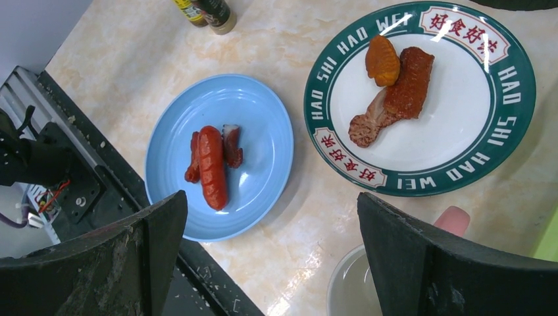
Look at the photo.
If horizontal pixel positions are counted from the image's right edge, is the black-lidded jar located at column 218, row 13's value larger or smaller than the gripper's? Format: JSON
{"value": "larger"}
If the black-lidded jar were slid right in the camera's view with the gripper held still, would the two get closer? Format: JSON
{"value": "yes"}
